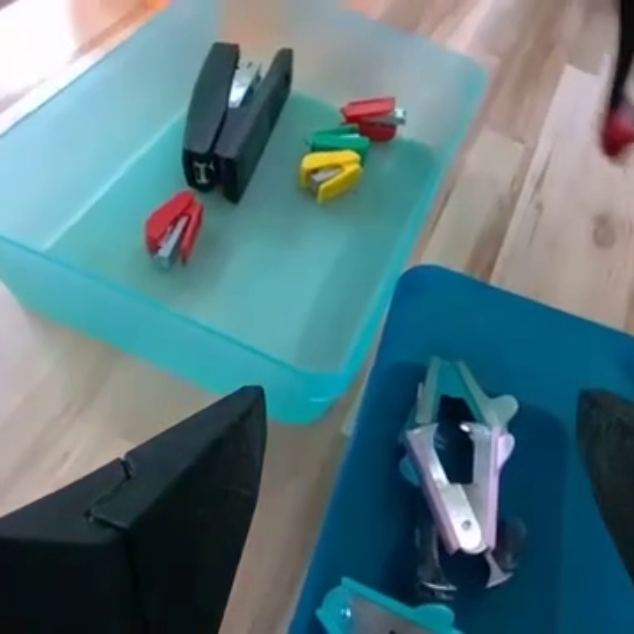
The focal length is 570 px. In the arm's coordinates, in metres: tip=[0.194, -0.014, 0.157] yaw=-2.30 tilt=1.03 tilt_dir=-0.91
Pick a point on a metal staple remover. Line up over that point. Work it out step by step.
Metal staple remover: pixel (457, 467)
Spot straight below the gripper: (284, 600)
Offset right in the picture ~ 0.067 m
Offset up in the picture ~ 0.052 m
Picture right, in the arm's axes = (cos(yaw), sin(yaw)) = (cos(-2.30), sin(-2.30)) = (-0.666, -0.746)
Picture up, in the arm's axes = (-sin(yaw), cos(yaw)) = (0.746, -0.666)
Move = offset right * picture right + offset up * picture up = 0.067 * (-0.666, -0.746) + 0.052 * (0.746, -0.666) = (-0.006, -0.085) m
Goal = tip + move = (0.194, -0.014) + (-0.006, -0.085) = (0.188, -0.099) m
Distance to move = sqrt((-0.006)**2 + (-0.085)**2) = 0.085 m
Lined up to begin with (within 0.02 m)? 0.085 >= 0.02, so no
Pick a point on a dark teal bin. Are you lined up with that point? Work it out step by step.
Dark teal bin: pixel (541, 381)
Spot straight below the gripper: (284, 600)
Offset right in the picture ~ 0.118 m
Offset up in the picture ~ 0.103 m
Picture right, in the arm's axes = (cos(yaw), sin(yaw)) = (cos(-2.30), sin(-2.30)) = (-0.666, -0.746)
Picture up, in the arm's axes = (-sin(yaw), cos(yaw)) = (0.746, -0.666)
Move = offset right * picture right + offset up * picture up = 0.118 * (-0.666, -0.746) + 0.103 * (0.746, -0.666) = (-0.002, -0.157) m
Goal = tip + move = (0.194, -0.014) + (-0.002, -0.157) = (0.192, -0.171) m
Distance to move = sqrt((-0.002)**2 + (-0.157)**2) = 0.157 m
Lined up (within 0.02 m)? 0.157 >= 0.02, so no
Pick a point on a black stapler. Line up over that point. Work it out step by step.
Black stapler: pixel (235, 108)
Spot straight below the gripper: (284, 600)
Offset right in the picture ~ -0.061 m
Offset up in the picture ~ 0.269 m
Picture right, in the arm's axes = (cos(yaw), sin(yaw)) = (cos(-2.30), sin(-2.30)) = (-0.666, -0.746)
Picture up, in the arm's axes = (-sin(yaw), cos(yaw)) = (0.746, -0.666)
Move = offset right * picture right + offset up * picture up = -0.061 * (-0.666, -0.746) + 0.269 * (0.746, -0.666) = (0.241, -0.134) m
Goal = tip + move = (0.194, -0.014) + (0.241, -0.134) = (0.435, -0.148) m
Distance to move = sqrt(0.241**2 + (-0.134)**2) = 0.276 m
Lined up to begin with (within 0.02 m)? 0.276 >= 0.02, so no
